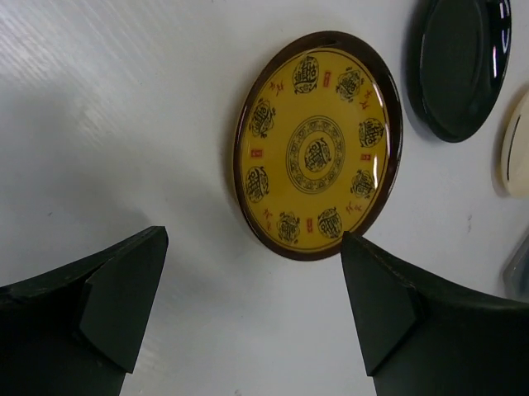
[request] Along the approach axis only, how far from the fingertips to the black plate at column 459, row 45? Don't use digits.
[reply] Eight inches
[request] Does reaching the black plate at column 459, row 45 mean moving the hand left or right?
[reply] Right
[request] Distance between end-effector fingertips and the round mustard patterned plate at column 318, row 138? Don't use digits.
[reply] Four inches
